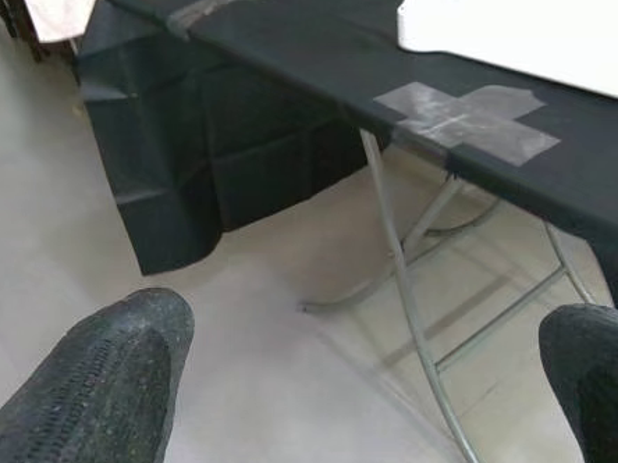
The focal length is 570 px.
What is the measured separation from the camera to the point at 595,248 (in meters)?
0.304

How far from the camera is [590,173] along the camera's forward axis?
1.100ft

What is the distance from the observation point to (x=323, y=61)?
1.662 ft

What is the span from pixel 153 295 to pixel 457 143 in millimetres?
316

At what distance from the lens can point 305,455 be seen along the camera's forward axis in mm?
906

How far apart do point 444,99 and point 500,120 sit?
0.051 meters

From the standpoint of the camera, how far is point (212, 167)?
114.4cm

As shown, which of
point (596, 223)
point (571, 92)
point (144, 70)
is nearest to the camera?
point (596, 223)

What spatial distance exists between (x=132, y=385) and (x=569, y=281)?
1190 millimetres

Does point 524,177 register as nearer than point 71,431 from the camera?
No

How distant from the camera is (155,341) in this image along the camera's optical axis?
3.27 inches

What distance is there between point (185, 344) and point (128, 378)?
2.1 centimetres

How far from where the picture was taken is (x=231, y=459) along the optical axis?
0.907 meters

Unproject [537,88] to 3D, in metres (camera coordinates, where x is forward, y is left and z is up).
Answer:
(0.433, -0.177, 0.111)

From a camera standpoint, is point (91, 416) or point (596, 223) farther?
point (596, 223)

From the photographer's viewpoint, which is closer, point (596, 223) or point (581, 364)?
point (581, 364)

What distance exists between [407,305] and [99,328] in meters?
0.791

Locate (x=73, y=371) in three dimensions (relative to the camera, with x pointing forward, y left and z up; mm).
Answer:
(71, 29, -17)

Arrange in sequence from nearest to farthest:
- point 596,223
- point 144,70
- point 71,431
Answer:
point 71,431 → point 596,223 → point 144,70

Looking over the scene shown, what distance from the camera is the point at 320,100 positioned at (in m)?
0.457

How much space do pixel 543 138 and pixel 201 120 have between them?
780 mm

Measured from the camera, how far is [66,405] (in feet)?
0.216

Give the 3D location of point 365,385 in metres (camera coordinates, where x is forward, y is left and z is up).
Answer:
(0.996, -0.100, -0.273)
